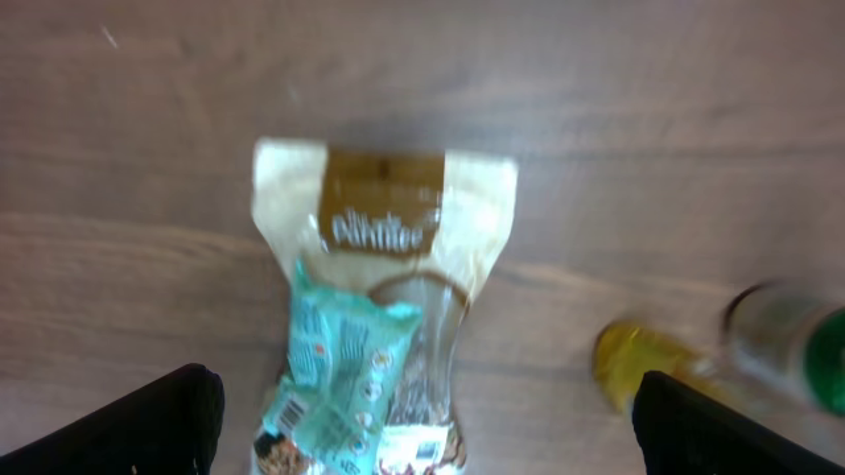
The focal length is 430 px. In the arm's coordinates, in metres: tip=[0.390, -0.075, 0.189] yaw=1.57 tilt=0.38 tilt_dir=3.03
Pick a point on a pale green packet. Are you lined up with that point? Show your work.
Pale green packet: pixel (350, 337)
Spot straight below the gripper: (409, 275)
Error right in the picture ≈ -0.031 m
Error up in the picture ≈ -0.028 m
Picture right, in the arm's axes = (cos(yaw), sin(yaw)) = (cos(1.57), sin(1.57)) = (0.001, 1.000)
Picture up, in the arm's axes = (-sin(yaw), cos(yaw)) = (-1.000, 0.001)
Move = error right × picture right + error up × picture up = -0.031 × (0.001, 1.000) + (-0.028) × (-1.000, 0.001) = (0.028, -0.031) m
Target = tip + move = (0.390, -0.075) + (0.028, -0.031) = (0.418, -0.106) m
Length of the move = √(0.028² + (-0.031)²) = 0.042 m
Lined up (within 0.02 m)? 0.042 ≥ 0.02, so no
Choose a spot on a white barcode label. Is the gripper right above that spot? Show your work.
White barcode label: pixel (295, 409)
Spot straight below the gripper: (409, 275)
Error right in the picture ≈ -0.069 m
Error up in the picture ≈ -0.083 m
Picture right, in the arm's axes = (cos(yaw), sin(yaw)) = (cos(1.57), sin(1.57)) = (0.001, 1.000)
Picture up, in the arm's axes = (-sin(yaw), cos(yaw)) = (-1.000, 0.001)
Move = error right × picture right + error up × picture up = -0.069 × (0.001, 1.000) + (-0.083) × (-1.000, 0.001) = (0.083, -0.069) m
Target = tip + move = (0.390, -0.075) + (0.083, -0.069) = (0.473, -0.144) m
Length of the move = √(0.083² + (-0.069)²) = 0.108 m
Lined up (within 0.02 m)? 0.108 ≥ 0.02, so no
